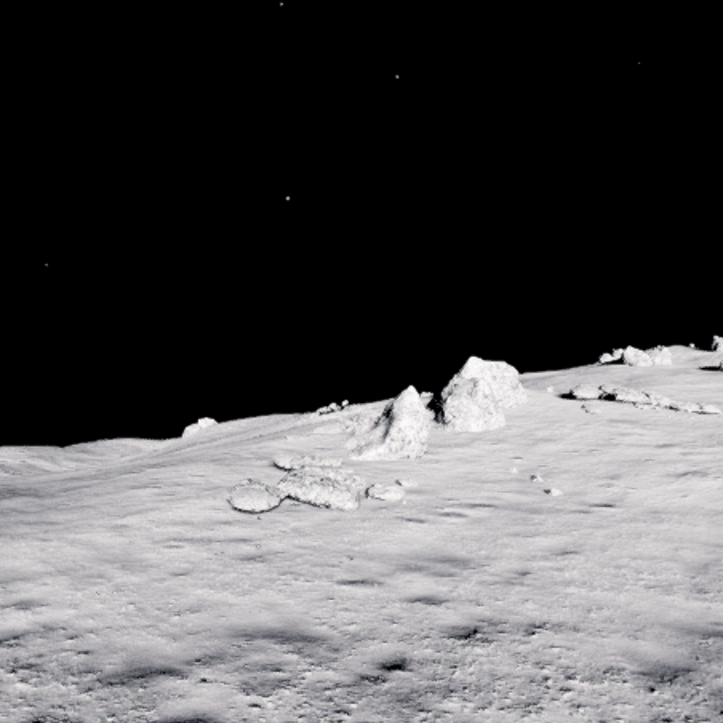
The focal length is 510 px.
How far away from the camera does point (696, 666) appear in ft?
20.6

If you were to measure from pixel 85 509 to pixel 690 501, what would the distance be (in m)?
15.2

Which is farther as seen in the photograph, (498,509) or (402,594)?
(498,509)

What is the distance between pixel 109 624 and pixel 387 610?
381 centimetres

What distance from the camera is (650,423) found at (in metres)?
20.9

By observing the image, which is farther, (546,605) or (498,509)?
(498,509)

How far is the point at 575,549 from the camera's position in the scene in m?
10.3

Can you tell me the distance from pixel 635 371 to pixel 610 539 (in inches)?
2291

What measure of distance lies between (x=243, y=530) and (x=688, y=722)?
7.98 meters

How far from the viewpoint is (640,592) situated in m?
8.43

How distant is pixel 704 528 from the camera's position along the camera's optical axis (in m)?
11.6

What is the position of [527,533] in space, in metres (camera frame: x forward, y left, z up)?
(11.19, -3.44, -3.70)

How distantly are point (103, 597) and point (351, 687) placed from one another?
4.22m

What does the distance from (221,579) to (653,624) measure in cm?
630

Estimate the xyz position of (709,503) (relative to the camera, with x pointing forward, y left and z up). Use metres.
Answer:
(13.30, -8.36, -3.51)

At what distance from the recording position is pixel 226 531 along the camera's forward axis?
419 inches

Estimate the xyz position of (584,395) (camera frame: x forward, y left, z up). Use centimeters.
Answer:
(2437, -997, -169)

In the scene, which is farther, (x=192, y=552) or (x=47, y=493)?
(x=47, y=493)

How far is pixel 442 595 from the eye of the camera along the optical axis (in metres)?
7.96

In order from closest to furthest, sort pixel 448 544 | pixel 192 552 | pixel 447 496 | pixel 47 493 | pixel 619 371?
1. pixel 192 552
2. pixel 448 544
3. pixel 447 496
4. pixel 47 493
5. pixel 619 371

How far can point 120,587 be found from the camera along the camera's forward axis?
24.9 ft

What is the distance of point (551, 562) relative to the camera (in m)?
9.61

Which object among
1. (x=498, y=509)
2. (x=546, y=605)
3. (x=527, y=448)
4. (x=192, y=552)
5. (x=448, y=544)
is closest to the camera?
(x=546, y=605)
